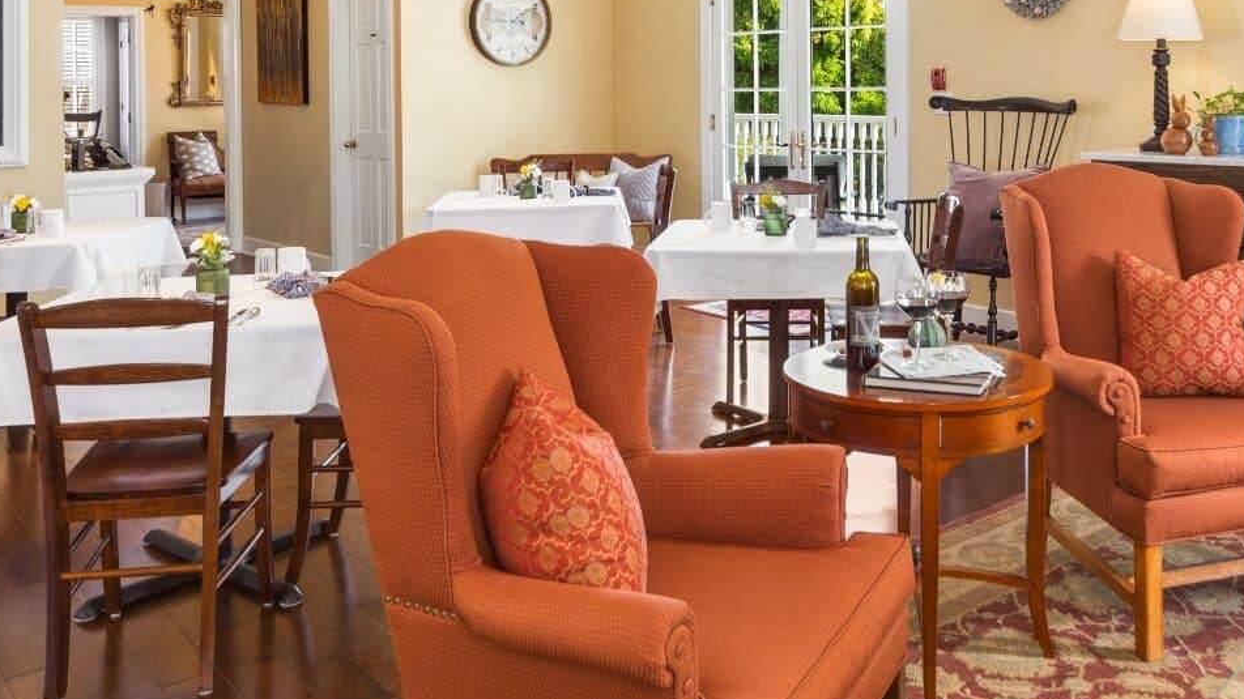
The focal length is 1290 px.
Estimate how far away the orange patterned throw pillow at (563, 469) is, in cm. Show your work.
Edges: (530, 372), (530, 577)
Physical size ≈ 30.8 cm
Size in pixels = 577 - 372 = 205 px
Distance from the camera = focal length * physical size / size in pixels = 1290 * 30.8 / 205 = 193.8 cm
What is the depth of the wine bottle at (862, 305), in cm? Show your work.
Edges: (863, 237), (862, 373)
Physical size ≈ 29.9 cm
Size in pixels = sqrt((863 - 862)^2 + (373 - 237)^2) = 136 px
Distance from the camera = focal length * physical size / size in pixels = 1290 * 29.9 / 136 = 283.6 cm
